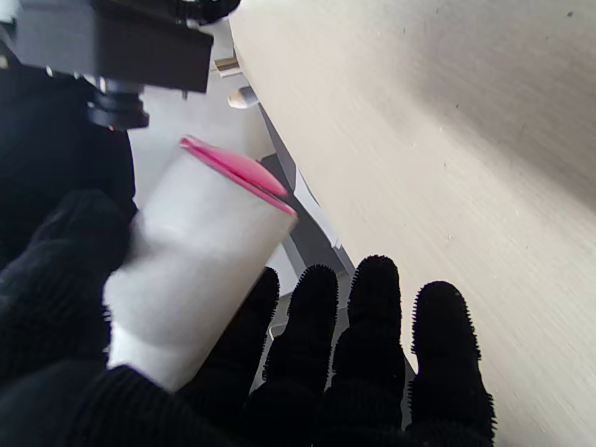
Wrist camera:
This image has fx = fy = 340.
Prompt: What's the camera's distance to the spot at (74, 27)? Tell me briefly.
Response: Looks like 0.075 meters.

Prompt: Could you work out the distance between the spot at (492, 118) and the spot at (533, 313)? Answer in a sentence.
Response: The distance is about 0.115 meters.

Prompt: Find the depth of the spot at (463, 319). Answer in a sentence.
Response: It's roughly 0.110 meters from the lens.

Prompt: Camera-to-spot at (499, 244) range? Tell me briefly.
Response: Close to 0.220 meters.

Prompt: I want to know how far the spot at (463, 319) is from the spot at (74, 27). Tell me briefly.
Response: Somewhere around 0.133 meters.

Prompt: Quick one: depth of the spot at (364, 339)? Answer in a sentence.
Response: It's about 0.114 meters away.

